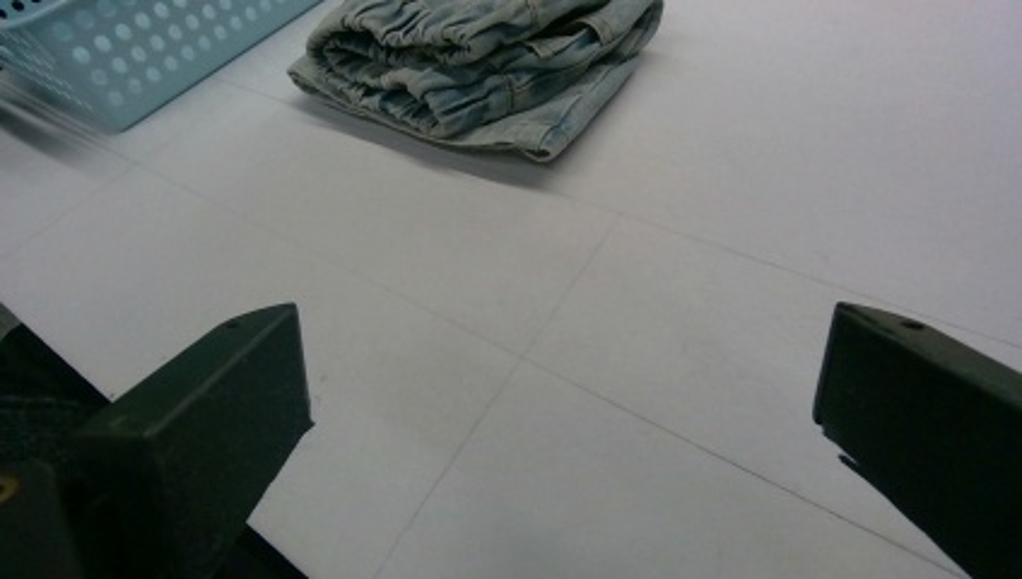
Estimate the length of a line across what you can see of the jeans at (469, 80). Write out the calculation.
True size ≈ 20.9 cm
Opposite edges: (295, 80), (623, 80)
Apparent size = 623 − 295 = 328 px
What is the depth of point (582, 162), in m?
0.287
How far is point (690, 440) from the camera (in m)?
0.191
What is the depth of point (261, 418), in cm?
7.8
